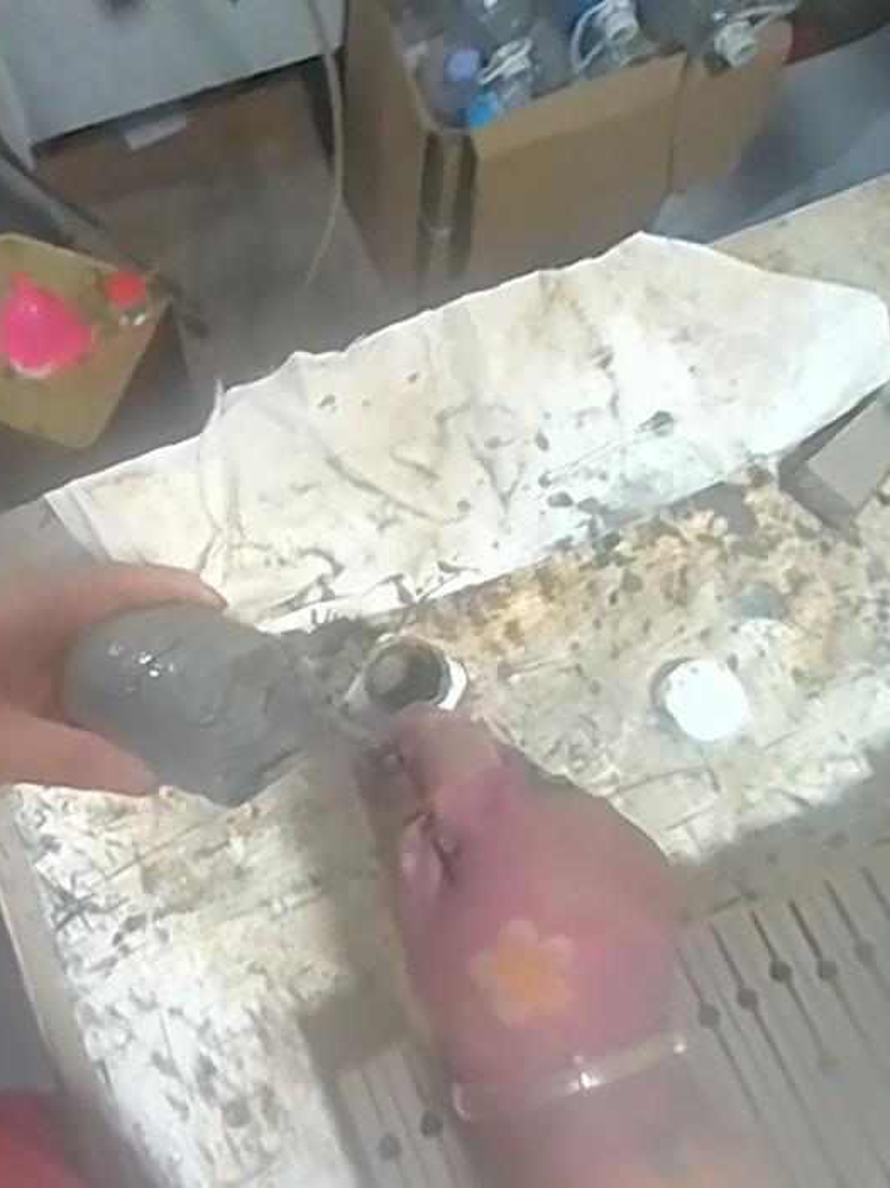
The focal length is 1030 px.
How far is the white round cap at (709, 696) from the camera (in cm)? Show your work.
Edge pixels: (660, 700), (749, 700)
Physical size: about 3.8 cm
Size in the image = 749 - 660 = 89 px
Distance = focal length * physical size / size in the image = 1030 * 3.8 / 89 = 44.0 cm
